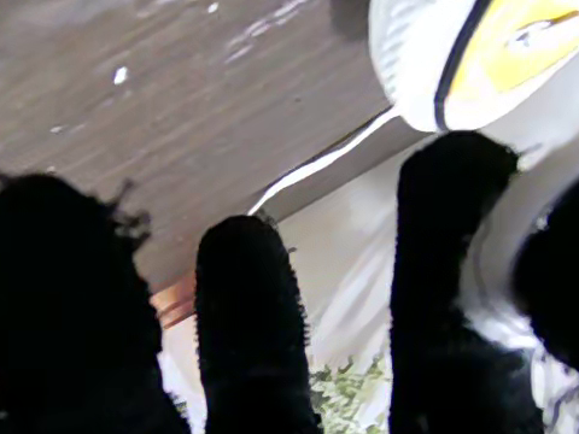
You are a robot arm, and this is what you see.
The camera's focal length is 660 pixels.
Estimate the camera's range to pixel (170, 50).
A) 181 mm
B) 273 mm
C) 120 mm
A
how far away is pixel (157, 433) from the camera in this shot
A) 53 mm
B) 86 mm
B
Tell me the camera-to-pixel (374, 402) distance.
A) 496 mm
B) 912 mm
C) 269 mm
A
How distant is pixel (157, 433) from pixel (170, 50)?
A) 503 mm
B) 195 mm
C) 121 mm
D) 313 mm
C
